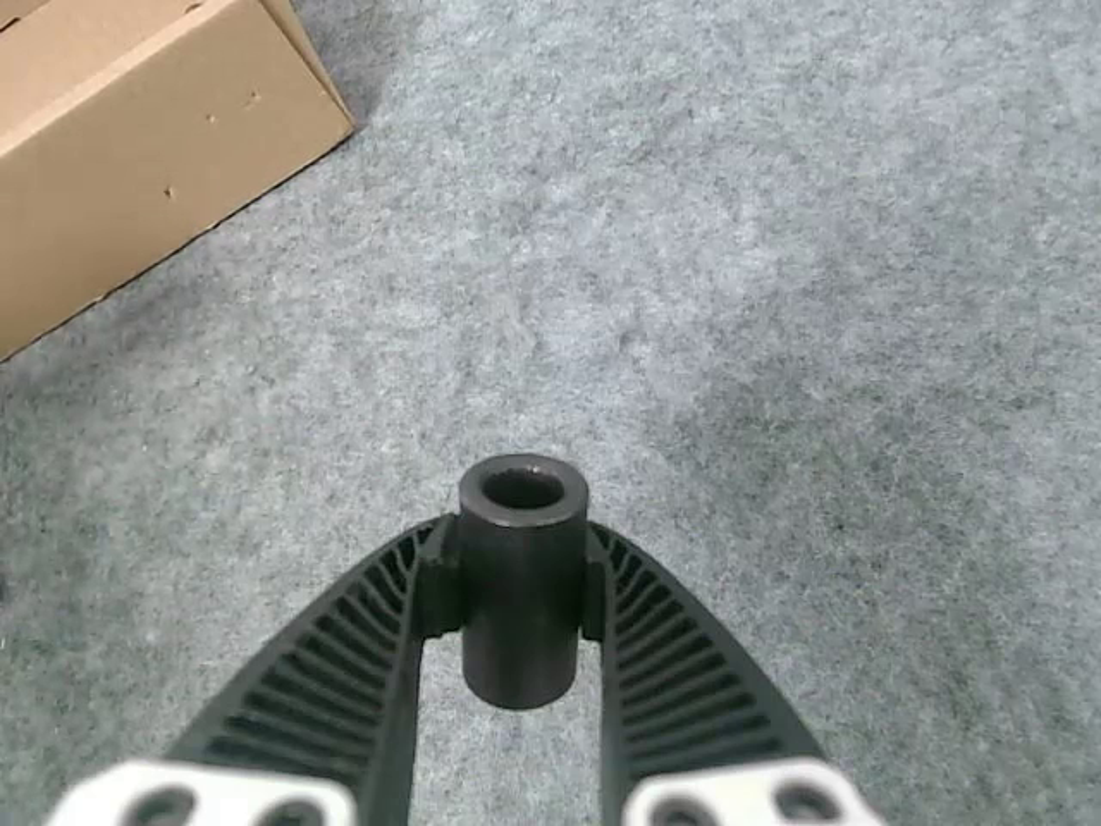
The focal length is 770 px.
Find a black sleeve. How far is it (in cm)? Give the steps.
Location: (516, 630)
Edges: (509, 709), (522, 455)
Span in the image = √((522 − 509)² + (709 − 455)²) = 254 px
True span ≈ 4.2 cm
Distance from the camera = focal length × true span / span in the image = 770 × 4.2 / 254 = 12.7 cm
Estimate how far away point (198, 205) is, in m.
0.279
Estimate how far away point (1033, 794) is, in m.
0.176
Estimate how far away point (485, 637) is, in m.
0.123
